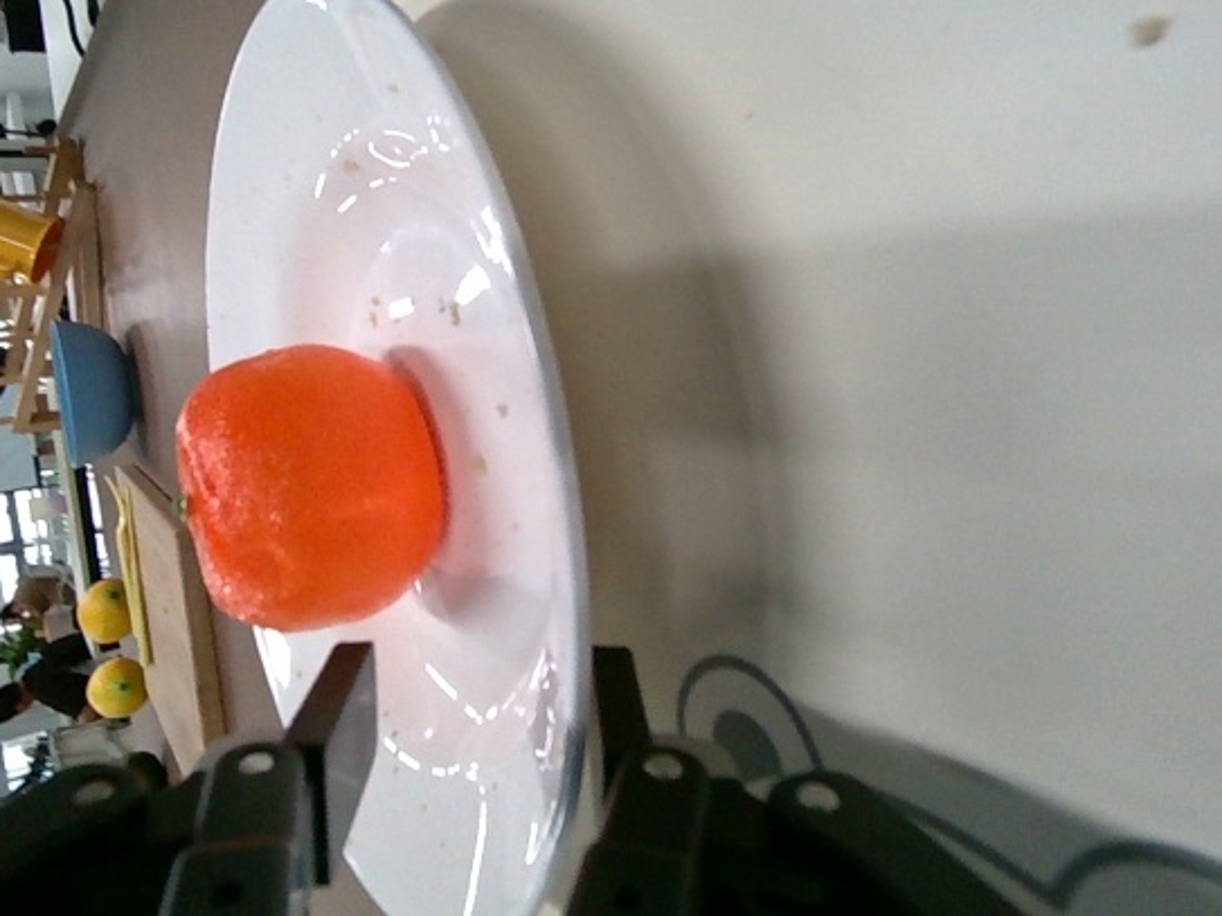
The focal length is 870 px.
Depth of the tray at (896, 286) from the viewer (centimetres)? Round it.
It's 11 cm away.
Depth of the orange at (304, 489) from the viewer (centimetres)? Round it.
It's 19 cm away.
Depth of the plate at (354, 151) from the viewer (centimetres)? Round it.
It's 21 cm away.
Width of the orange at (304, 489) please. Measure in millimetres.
That'd be about 60 mm.
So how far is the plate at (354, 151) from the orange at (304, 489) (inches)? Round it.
I'd say 3 in.
